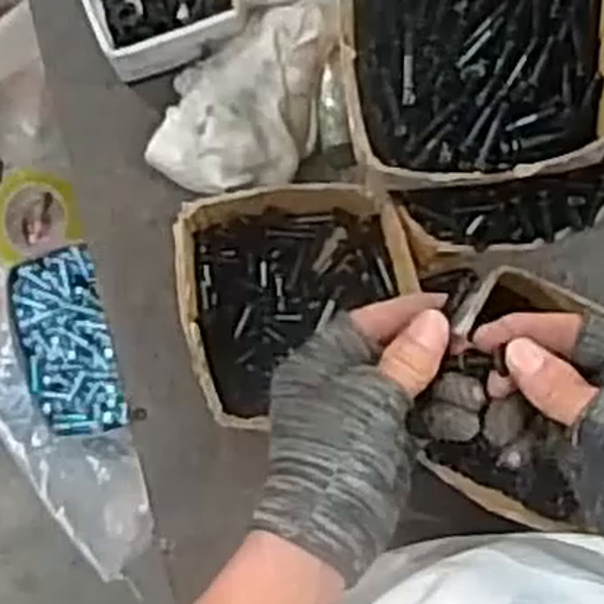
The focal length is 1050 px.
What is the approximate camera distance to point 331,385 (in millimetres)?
484

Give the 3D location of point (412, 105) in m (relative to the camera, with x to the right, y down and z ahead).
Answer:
(0.062, -0.108, 0.591)

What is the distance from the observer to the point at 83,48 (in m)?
0.688

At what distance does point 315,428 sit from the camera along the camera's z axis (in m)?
0.475

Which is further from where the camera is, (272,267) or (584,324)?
(272,267)

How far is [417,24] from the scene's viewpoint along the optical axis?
0.591 meters

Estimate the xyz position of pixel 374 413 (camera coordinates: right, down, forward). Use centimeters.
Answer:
(3.2, 5.0, 46.4)

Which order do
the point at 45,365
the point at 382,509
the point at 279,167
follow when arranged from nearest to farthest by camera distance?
1. the point at 382,509
2. the point at 279,167
3. the point at 45,365

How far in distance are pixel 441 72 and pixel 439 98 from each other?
0.014 meters

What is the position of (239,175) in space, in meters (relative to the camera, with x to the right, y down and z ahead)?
(-0.039, -0.080, 0.687)

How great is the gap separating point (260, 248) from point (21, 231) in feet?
2.180

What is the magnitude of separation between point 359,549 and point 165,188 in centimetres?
33.0

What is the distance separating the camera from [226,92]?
68.3 cm

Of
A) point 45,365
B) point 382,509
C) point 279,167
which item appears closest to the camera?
point 382,509

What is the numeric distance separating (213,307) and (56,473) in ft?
1.454

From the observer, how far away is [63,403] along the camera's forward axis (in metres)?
1.009

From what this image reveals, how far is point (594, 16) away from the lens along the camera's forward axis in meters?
0.588

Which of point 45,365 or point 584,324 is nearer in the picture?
point 584,324

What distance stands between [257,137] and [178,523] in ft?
0.858

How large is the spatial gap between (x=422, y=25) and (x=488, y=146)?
0.249ft

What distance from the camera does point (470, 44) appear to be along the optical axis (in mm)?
589

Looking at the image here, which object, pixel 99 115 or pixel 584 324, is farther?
pixel 99 115

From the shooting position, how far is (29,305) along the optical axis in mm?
1005
